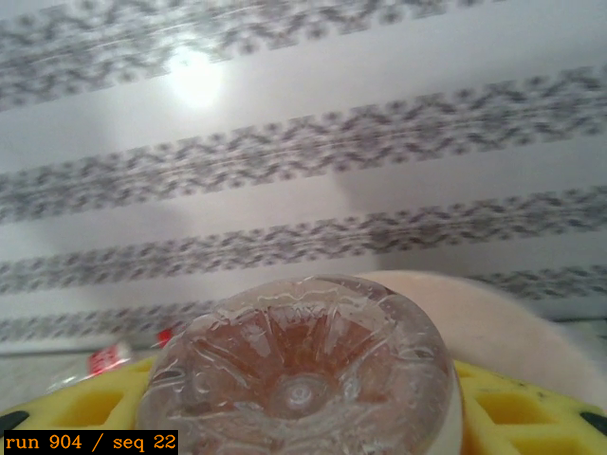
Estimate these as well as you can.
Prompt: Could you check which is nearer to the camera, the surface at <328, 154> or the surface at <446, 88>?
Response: the surface at <446, 88>

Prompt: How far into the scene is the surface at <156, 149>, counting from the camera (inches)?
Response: 15.4 inches

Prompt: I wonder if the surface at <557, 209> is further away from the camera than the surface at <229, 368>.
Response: yes

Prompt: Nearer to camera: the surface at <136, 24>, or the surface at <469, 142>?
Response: the surface at <136, 24>

